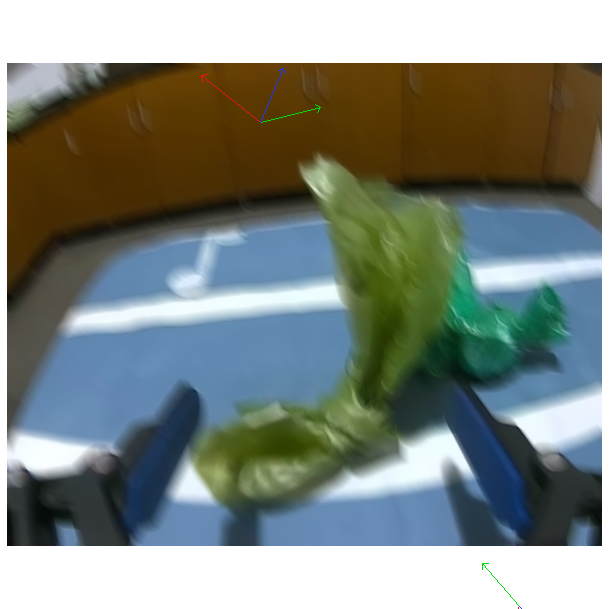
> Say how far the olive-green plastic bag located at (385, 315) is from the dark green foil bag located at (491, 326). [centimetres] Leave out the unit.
7.3
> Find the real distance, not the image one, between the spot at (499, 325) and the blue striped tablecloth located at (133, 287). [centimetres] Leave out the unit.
28.8
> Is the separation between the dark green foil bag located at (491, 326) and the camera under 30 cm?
yes
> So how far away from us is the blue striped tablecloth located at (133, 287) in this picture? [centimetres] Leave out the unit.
28.6
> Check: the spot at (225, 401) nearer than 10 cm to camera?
no
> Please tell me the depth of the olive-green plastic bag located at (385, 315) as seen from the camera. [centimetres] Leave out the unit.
12.6
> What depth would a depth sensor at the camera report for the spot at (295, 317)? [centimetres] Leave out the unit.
23.4
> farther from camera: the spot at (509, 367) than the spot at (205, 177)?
no
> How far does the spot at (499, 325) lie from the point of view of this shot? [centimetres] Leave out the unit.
15.7
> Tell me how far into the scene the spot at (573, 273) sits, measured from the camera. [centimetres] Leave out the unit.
22.7
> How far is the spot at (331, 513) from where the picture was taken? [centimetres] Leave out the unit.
13.3
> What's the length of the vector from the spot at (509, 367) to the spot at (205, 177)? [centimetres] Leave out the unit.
148.6
